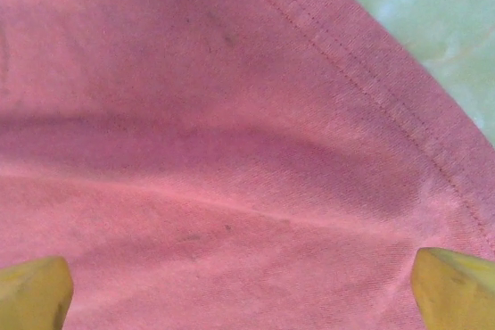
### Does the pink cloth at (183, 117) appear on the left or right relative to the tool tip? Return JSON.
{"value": "left"}

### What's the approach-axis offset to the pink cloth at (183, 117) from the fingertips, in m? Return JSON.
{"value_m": 0.055}

